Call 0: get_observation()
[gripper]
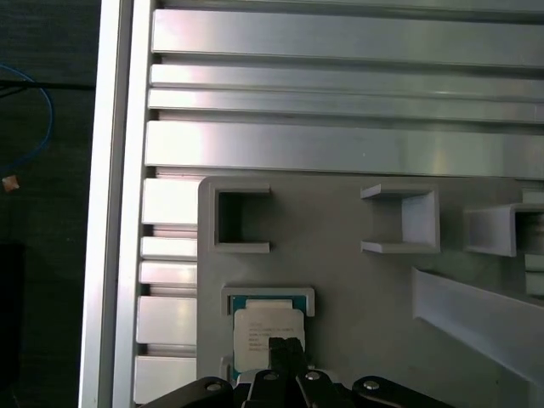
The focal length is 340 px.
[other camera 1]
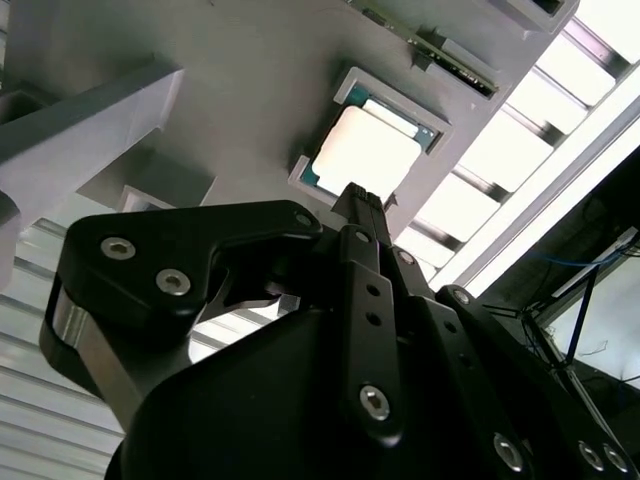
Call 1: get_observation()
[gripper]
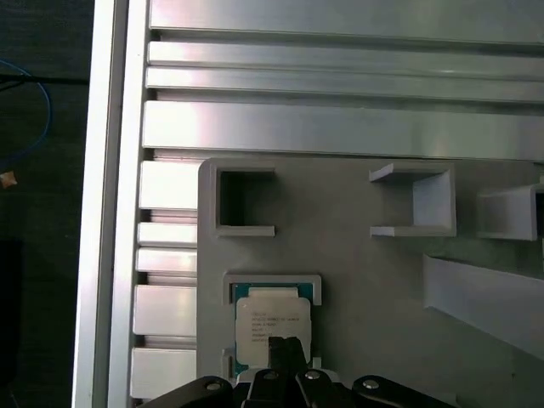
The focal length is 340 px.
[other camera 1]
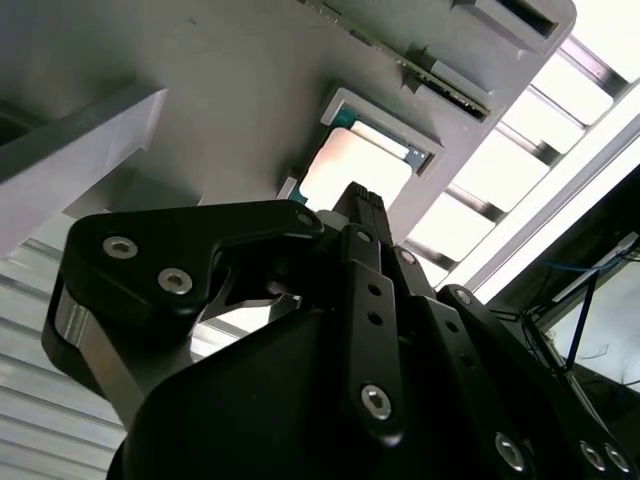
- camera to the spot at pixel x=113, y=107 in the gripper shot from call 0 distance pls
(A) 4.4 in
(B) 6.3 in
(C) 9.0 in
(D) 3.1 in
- C
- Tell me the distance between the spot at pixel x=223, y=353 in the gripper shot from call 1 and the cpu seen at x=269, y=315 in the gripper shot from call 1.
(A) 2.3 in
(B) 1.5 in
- B
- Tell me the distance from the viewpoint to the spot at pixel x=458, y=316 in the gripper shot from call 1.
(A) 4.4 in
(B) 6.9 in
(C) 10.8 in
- B
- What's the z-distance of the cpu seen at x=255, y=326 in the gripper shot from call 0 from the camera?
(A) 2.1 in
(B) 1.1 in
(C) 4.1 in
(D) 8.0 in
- D
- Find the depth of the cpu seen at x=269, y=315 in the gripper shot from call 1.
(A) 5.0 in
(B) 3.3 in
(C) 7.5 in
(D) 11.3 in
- C
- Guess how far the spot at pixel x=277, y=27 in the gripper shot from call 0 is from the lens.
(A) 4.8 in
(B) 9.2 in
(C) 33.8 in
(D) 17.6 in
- B
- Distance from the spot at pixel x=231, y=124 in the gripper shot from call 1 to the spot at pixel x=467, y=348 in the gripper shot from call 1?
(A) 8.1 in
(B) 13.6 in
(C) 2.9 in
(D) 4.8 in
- A
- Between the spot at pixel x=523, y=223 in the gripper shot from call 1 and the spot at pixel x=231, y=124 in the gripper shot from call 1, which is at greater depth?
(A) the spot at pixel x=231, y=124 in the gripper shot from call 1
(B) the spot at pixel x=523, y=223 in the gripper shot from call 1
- A
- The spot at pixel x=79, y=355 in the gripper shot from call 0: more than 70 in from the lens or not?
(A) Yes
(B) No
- B
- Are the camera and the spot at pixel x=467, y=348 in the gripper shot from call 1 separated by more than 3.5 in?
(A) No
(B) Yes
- B
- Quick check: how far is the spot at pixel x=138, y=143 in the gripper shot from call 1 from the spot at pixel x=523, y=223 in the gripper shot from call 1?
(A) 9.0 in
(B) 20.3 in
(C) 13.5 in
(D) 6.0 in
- A
